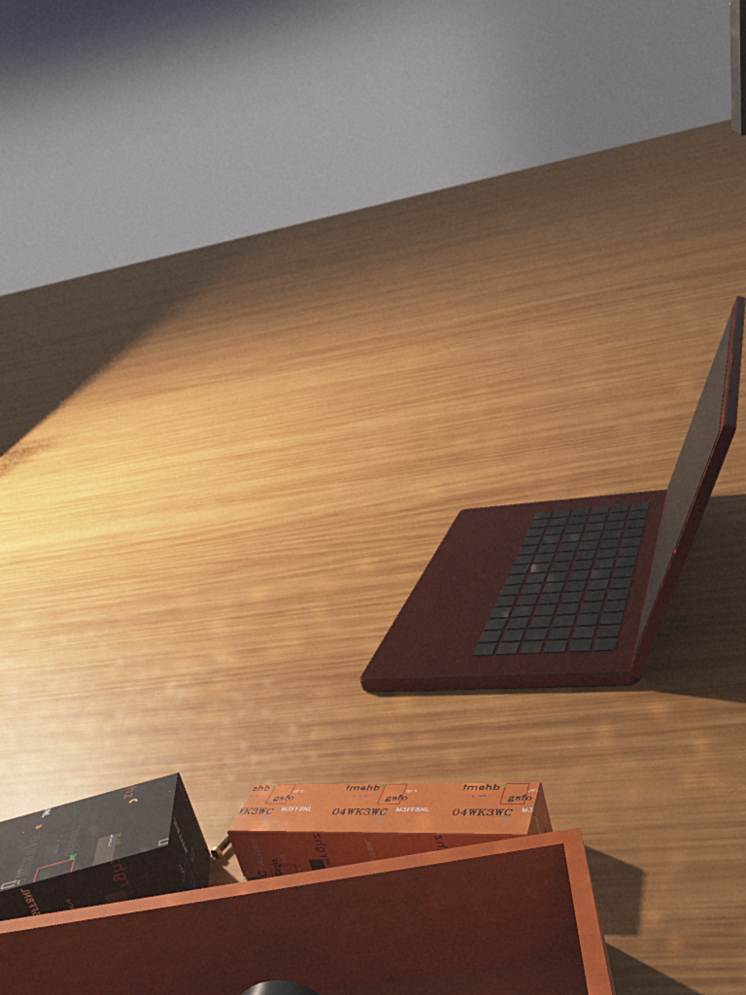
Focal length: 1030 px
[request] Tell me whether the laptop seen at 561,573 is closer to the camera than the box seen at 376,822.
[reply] no
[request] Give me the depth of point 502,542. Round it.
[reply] roughly 39 inches
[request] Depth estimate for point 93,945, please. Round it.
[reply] roughly 21 inches
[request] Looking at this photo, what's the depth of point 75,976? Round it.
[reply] roughly 22 inches
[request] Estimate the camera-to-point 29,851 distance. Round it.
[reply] roughly 24 inches
